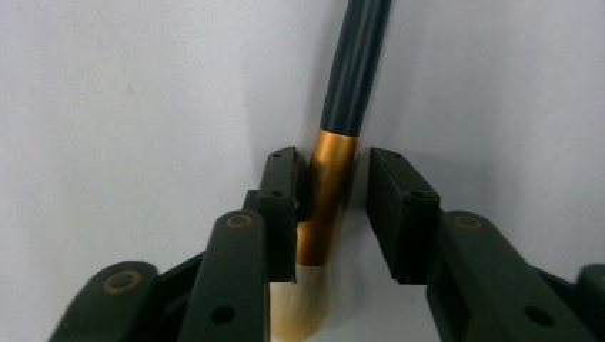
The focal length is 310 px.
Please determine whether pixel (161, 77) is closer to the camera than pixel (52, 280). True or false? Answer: True.
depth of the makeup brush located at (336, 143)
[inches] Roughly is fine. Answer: About 3in from the camera.
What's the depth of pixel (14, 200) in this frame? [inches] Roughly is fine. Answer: Estimated at 5in.
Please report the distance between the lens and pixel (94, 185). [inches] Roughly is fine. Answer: Its depth is about 4in.
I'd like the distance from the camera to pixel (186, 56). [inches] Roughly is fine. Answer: The depth is 4in.
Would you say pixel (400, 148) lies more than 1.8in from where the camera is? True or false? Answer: True.
